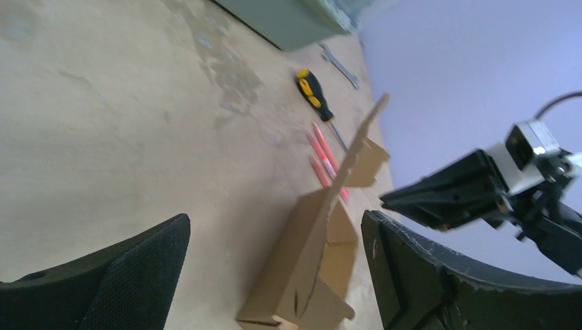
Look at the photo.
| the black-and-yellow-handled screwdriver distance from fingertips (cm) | 33.3 |
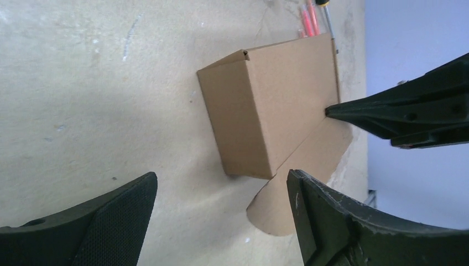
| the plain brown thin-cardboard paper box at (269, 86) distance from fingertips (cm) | 7.4 |
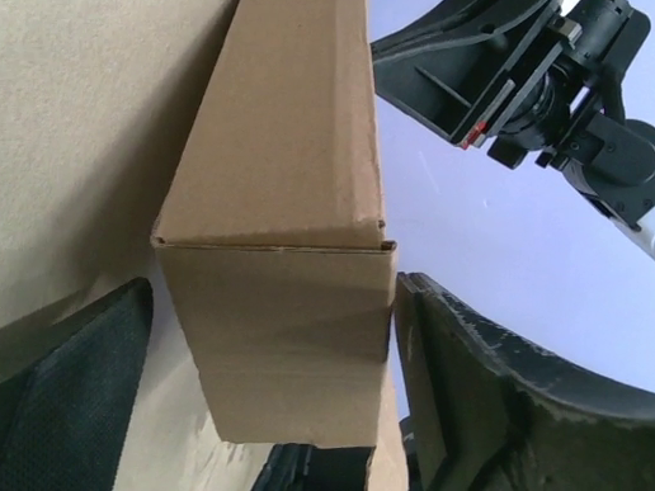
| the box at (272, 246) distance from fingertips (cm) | 3.7 |
